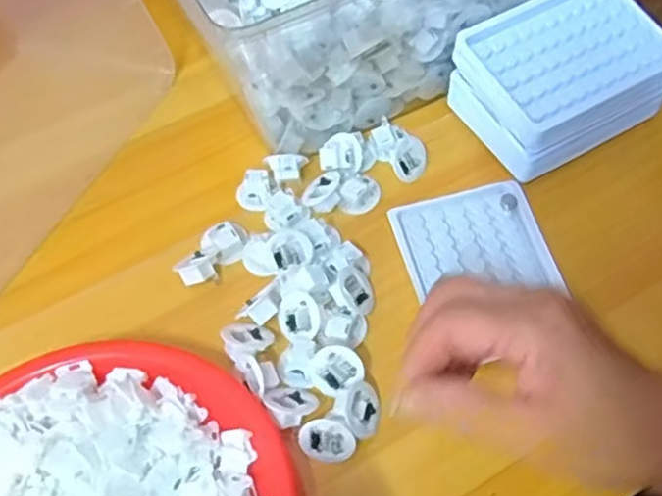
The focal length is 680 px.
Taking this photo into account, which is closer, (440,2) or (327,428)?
(327,428)

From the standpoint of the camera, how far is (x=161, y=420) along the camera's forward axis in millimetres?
409

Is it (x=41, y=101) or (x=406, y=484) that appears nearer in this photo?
(x=406, y=484)

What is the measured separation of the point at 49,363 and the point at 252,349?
0.401 feet

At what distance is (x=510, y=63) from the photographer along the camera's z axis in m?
0.473

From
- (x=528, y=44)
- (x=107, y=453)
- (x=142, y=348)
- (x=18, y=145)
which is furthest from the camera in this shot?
(x=18, y=145)

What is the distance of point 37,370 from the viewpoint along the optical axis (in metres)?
0.425

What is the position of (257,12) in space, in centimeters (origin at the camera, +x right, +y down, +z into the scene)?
(-4.9, -16.3, 49.2)

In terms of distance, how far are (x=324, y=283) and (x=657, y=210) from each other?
26.9cm

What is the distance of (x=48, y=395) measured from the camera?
16.13 inches

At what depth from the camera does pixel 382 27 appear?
1.527 feet

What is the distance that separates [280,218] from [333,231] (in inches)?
1.59

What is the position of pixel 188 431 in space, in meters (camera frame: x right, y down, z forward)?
(-0.082, 0.108, 0.400)

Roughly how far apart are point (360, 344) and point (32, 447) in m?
0.197

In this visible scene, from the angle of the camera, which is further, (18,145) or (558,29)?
(18,145)

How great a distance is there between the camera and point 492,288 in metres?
0.286

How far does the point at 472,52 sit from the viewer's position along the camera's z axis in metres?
0.469

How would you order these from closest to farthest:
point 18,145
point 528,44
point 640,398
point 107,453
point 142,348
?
1. point 640,398
2. point 107,453
3. point 142,348
4. point 528,44
5. point 18,145

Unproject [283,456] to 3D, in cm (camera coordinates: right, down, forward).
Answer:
(-2.6, 11.9, 38.3)

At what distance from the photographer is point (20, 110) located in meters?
0.591

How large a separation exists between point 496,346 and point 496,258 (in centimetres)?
20.2

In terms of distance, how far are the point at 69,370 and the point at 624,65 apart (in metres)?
0.416

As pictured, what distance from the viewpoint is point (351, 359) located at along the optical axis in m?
0.413
